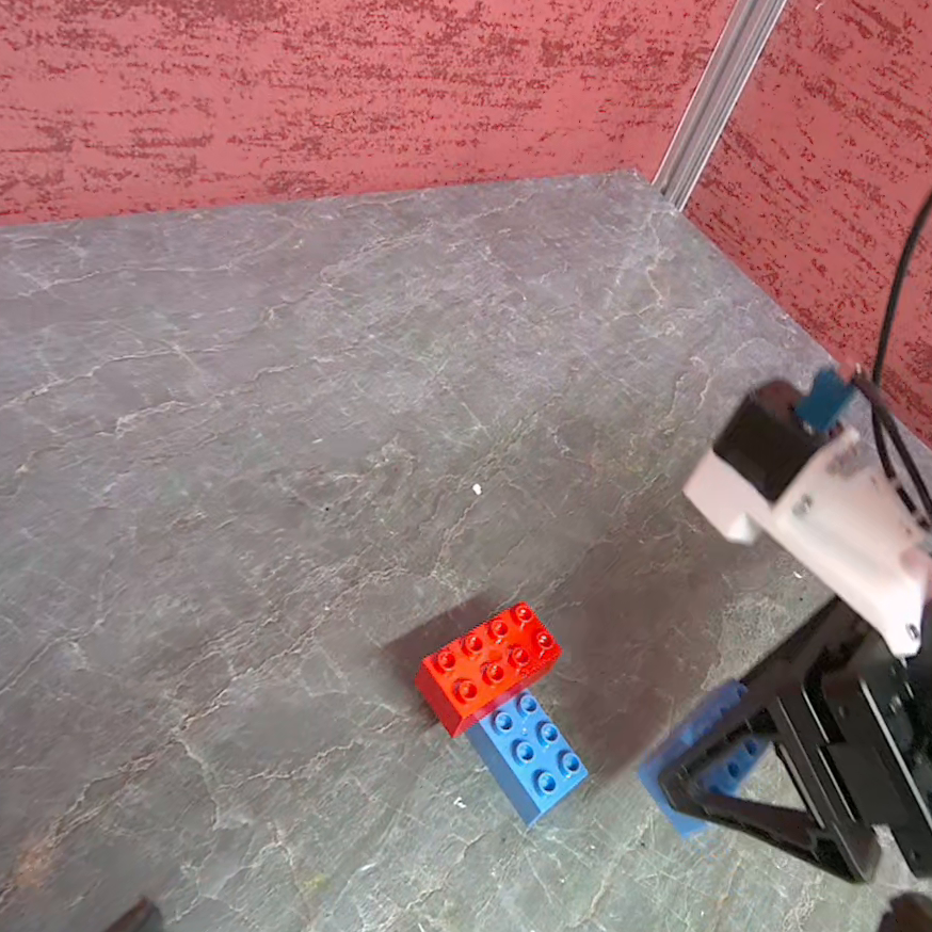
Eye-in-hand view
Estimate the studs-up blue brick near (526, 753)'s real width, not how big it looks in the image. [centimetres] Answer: 3.5 centimetres, roughly.
